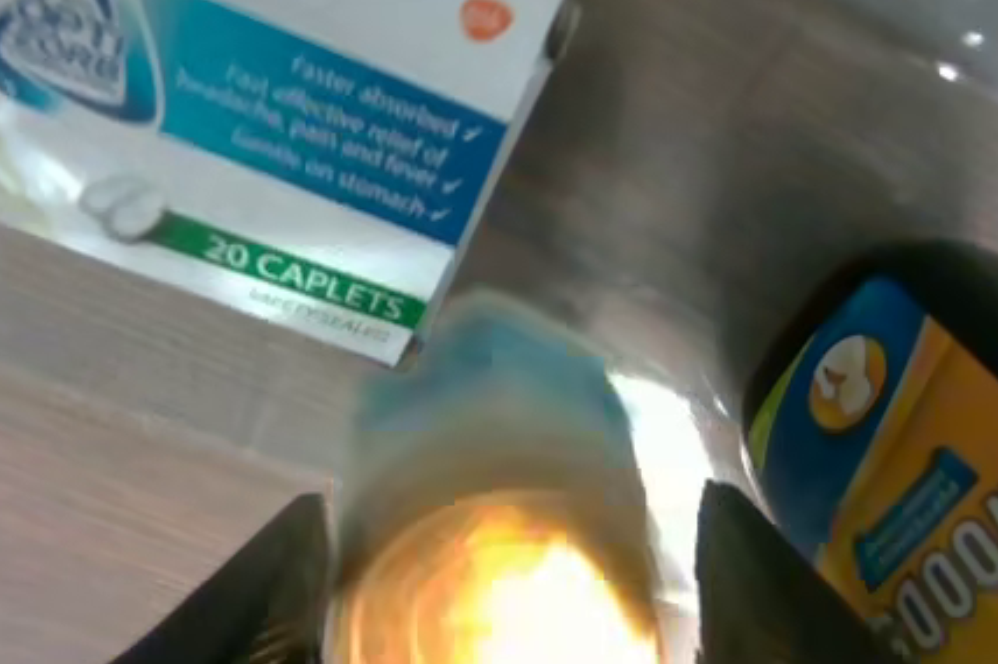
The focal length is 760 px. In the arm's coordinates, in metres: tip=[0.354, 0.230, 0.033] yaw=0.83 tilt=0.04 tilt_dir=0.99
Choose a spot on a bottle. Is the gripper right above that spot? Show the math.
Bottle: pixel (996, 462)
Spot straight below the gripper: (475, 349)
Offset right in the image ≈ 0.055 m
Offset up in the image ≈ 0.017 m (as if seen from straight overhead; perspective puts the point's pixel below the landing spot)
Image right, in the arm's axes = (cos(yaw), sin(yaw)) = (cos(0.83), sin(0.83)) = (0.675, 0.738)
Image up, in the arm's axes = (-sin(yaw), cos(yaw)) = (-0.738, 0.675)
Move = offset right · image right + offset up · image up = 0.055 · (0.675, 0.738) + 0.017 · (-0.738, 0.675) = (0.025, 0.052) m
Goal = tip + move = (0.354, 0.230) + (0.025, 0.052) = (0.379, 0.282) m
Length of the move = √(0.025² + 0.052²) = 0.058 m
Lined up (within 0.02 m)? 0.058 ≥ 0.02, so no
